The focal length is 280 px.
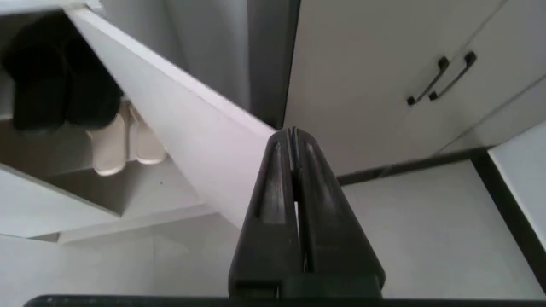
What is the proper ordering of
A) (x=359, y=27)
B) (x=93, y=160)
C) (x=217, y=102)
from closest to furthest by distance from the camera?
(x=217, y=102)
(x=359, y=27)
(x=93, y=160)

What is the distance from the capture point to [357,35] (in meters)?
0.382

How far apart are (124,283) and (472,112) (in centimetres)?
118.9

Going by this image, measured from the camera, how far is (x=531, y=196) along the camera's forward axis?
97.9cm

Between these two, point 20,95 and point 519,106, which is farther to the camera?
point 519,106

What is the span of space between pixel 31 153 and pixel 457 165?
4.782ft

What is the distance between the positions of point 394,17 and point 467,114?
49.8 cm

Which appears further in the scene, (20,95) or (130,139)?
(130,139)

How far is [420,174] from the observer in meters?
1.148

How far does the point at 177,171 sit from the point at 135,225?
0.270 meters

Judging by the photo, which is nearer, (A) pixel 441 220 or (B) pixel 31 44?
(B) pixel 31 44

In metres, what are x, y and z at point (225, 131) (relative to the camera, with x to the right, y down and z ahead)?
(-0.037, -0.016, 0.235)

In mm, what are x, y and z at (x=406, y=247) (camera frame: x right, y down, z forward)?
(512, 362, 1045)

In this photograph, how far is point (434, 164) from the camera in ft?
3.721

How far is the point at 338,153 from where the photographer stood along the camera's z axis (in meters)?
0.755

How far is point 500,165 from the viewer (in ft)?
3.523

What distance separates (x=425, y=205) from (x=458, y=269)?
247mm

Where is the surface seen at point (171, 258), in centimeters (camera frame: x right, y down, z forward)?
(-35.3, 38.4, 100.0)

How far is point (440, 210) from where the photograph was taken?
1101 millimetres

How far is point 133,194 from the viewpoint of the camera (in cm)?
91.4

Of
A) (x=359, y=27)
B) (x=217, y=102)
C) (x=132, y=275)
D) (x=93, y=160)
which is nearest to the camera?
(x=217, y=102)

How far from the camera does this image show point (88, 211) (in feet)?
2.503

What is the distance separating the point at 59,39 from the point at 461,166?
137.9 centimetres
